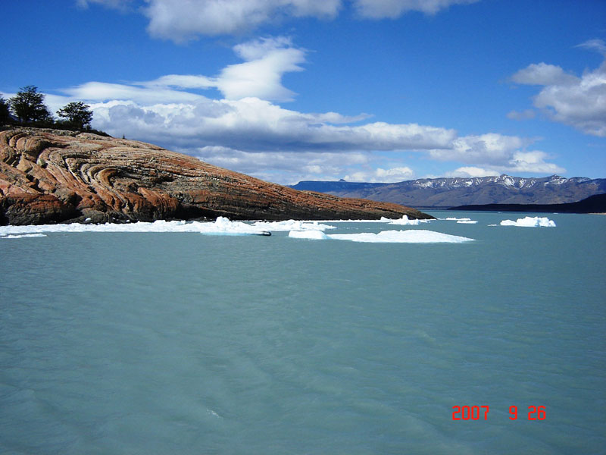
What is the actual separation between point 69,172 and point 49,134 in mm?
7584

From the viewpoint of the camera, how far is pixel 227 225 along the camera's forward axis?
23.1 metres

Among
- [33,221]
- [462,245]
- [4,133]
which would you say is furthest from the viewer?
[4,133]

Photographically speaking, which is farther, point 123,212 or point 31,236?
point 123,212

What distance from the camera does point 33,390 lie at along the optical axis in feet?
13.0

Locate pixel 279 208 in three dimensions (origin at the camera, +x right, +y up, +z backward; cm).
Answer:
(-184, 149, -3653)

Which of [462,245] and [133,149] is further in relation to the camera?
[133,149]

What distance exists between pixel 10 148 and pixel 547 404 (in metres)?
33.0

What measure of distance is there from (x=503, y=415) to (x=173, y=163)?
3491cm

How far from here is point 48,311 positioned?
21.8 ft

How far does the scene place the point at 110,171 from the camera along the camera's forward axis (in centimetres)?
3116

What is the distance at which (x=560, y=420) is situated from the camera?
360 cm

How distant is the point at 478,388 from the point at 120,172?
31.5 m

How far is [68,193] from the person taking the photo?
26516 mm

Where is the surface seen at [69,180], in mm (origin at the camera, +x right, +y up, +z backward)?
(-13938, 2824, -28266)

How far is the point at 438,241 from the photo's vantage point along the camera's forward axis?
19062mm

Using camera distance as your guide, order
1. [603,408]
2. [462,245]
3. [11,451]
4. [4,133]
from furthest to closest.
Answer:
[4,133] > [462,245] > [603,408] > [11,451]

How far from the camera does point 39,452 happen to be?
10.1 ft

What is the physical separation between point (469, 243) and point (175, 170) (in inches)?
907

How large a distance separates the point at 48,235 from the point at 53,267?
32.9 feet

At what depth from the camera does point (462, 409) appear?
148 inches

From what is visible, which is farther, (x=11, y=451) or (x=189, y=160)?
(x=189, y=160)

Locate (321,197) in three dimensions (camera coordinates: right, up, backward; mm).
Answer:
(1613, 2601, -41188)
